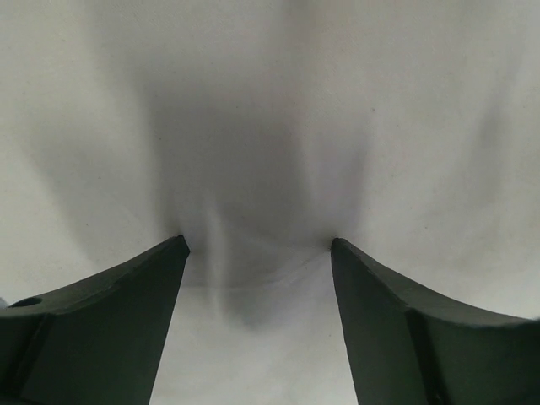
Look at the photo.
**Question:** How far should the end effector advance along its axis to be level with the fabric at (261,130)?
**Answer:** 1.0 inches.

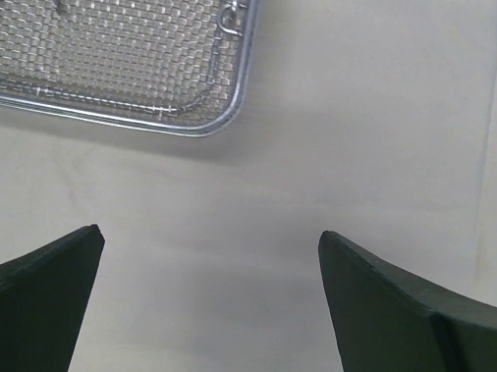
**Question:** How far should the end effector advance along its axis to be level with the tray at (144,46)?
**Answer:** 6.2 inches.

